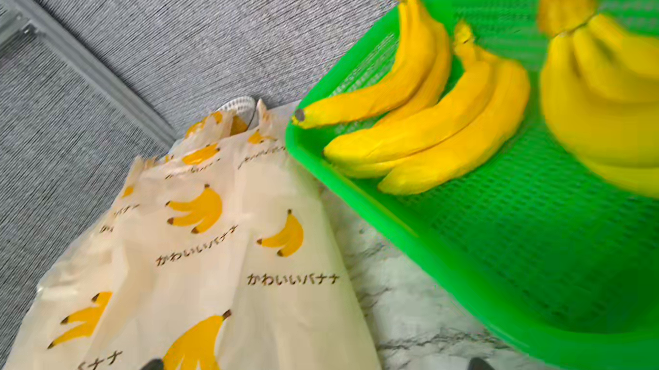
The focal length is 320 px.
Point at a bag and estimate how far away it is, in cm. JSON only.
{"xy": [203, 279], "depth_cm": 31.5}
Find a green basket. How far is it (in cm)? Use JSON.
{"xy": [620, 283], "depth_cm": 22.2}
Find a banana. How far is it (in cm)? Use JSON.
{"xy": [190, 352], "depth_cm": 26.5}
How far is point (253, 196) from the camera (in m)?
0.365
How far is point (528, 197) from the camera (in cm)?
28.5
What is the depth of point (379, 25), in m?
0.410
